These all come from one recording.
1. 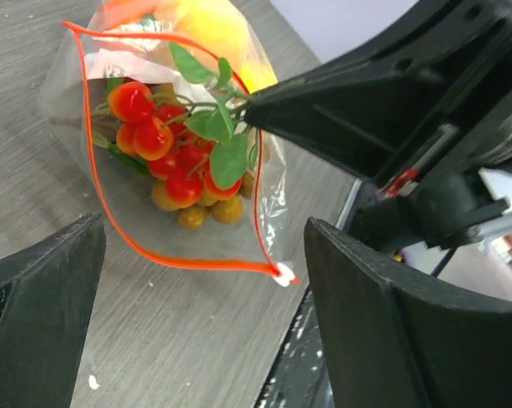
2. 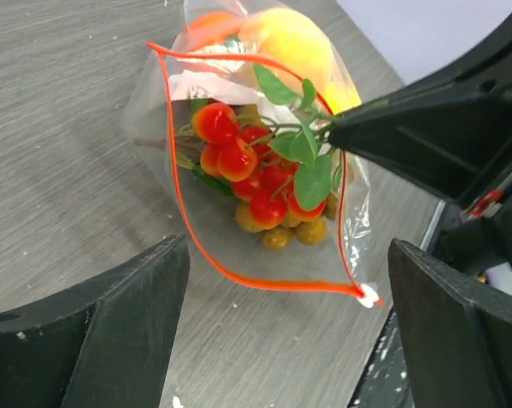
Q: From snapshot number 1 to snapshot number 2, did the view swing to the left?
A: Yes.
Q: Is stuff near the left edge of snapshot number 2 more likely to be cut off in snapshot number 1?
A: Yes.
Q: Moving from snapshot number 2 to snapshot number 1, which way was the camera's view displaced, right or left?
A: Right.
